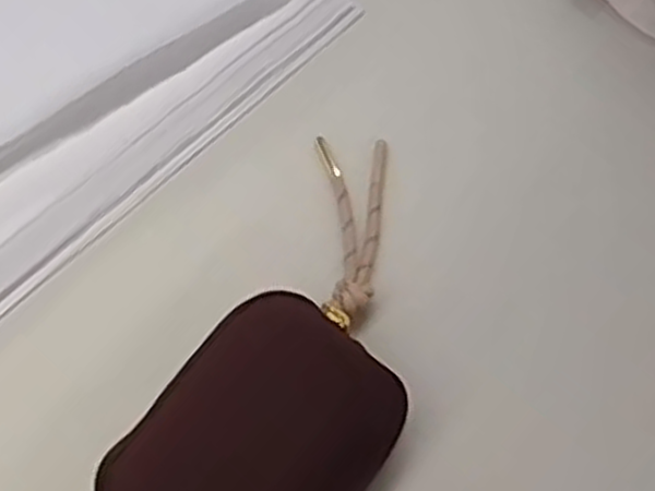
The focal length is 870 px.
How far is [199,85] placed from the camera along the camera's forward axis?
1.394 ft

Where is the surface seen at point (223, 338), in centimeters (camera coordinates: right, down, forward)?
(-4.2, 3.7, 35.3)

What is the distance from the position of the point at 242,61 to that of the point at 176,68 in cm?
3.4

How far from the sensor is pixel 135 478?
1.088 feet

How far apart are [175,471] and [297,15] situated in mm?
229

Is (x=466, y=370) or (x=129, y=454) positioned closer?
(x=129, y=454)

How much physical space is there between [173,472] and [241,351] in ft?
0.171

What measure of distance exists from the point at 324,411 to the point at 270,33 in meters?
0.192

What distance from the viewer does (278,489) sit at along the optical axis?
0.342 meters

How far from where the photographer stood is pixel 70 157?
412 millimetres

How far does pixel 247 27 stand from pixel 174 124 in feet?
0.202

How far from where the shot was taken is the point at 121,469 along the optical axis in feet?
1.089

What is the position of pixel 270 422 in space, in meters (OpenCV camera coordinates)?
(-0.023, 0.069, 0.348)

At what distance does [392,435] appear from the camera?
0.350m

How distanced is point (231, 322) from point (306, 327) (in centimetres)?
3.0

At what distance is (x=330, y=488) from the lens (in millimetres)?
344

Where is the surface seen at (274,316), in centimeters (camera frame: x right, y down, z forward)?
(-2.2, 2.8, 35.6)

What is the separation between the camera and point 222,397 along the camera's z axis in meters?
0.348

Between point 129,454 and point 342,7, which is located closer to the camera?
point 129,454

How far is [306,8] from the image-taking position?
1.437ft
